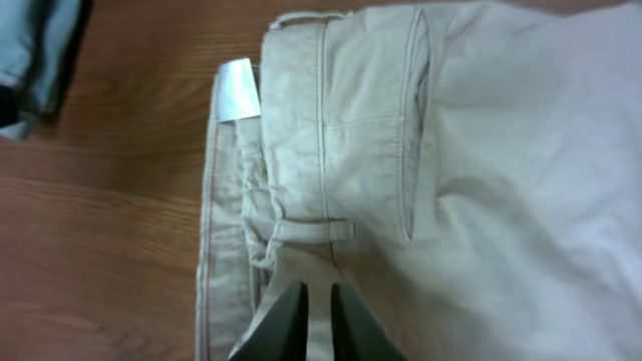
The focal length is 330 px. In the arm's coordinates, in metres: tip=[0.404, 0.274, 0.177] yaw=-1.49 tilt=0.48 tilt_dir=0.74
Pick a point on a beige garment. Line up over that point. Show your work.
Beige garment: pixel (446, 131)
Spot straight below the gripper: (371, 228)
Error right in the image ≈ 0.041 m
Error up in the image ≈ 0.057 m
Image right, in the arm's axes = (cos(yaw), sin(yaw)) = (cos(-1.49), sin(-1.49)) = (0.081, -0.997)
Image up, in the arm's axes = (-sin(yaw), cos(yaw)) = (0.997, 0.081)
Move = error right · image right + error up · image up = 0.041 · (0.081, -0.997) + 0.057 · (0.997, 0.081) = (0.060, -0.036) m
Target = tip + move = (0.404, 0.274) + (0.060, -0.036) = (0.464, 0.238) m
Distance to move = √(0.060² + (-0.036)²) = 0.070 m
Lined up already (within 0.02 m)? 0.070 ≥ 0.02, so no
